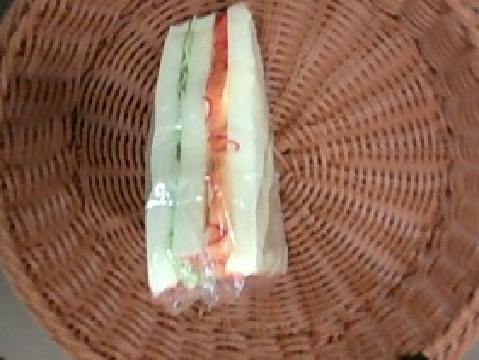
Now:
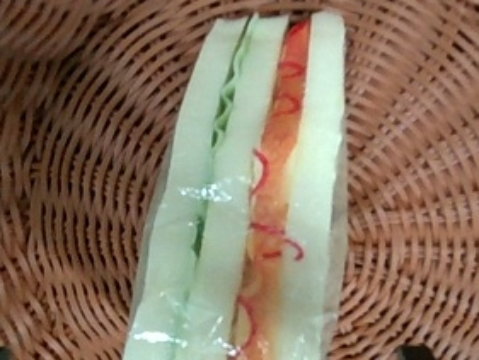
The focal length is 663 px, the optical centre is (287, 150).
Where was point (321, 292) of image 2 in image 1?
[253, 163]
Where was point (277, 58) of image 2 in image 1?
[211, 41]
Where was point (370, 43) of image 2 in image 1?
[273, 18]
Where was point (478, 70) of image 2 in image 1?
[347, 20]
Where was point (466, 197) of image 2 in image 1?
[359, 104]
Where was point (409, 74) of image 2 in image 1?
[303, 32]
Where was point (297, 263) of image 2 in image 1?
[237, 152]
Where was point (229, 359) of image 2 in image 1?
[206, 210]
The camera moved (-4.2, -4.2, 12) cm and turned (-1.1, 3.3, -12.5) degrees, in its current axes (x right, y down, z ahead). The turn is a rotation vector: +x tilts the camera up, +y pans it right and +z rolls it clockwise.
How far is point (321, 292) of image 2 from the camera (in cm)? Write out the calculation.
In image 1: (253, 163)
Lens distortion: small
With the camera's turn undone = (253, 163) rotated by (1.1, -3.3, 12.5) degrees = (214, 139)
Shift in y = 139 - 292 = -153 px
Pixels from centre = 139 - 150 = -11 px
Depth = (focal length × move down - pixels from centre × move ahead) / shift = (663 × (-4.2) - (-11) × 12) / (-153) = (-2784.6 - (-132)) / (-153) = -2652.6 / (-153) = 17.3 cm
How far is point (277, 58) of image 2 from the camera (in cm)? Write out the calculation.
In image 1: (211, 41)
Lens distortion: small
With the camera's turn undone = (211, 41) rotated by (1.1, -3.3, 12.5) degrees = (199, 9)
Shift in x = 199 - 277 = -78 px
Pixels from centre = 199 - 287 = -88 px
Depth = (focal length × move right - pixels from centre × move ahead) / shift = (663 × (-4.2) - (-88) × 12) / (-78) = (-2784.6 - (-1056)) / (-78) = -1728.6 / (-78) = 22.2 cm
